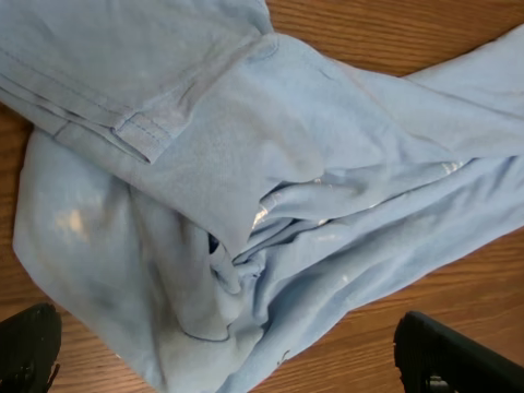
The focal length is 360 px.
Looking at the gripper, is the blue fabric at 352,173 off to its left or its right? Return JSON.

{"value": "right"}

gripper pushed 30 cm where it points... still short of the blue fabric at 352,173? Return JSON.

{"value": false}

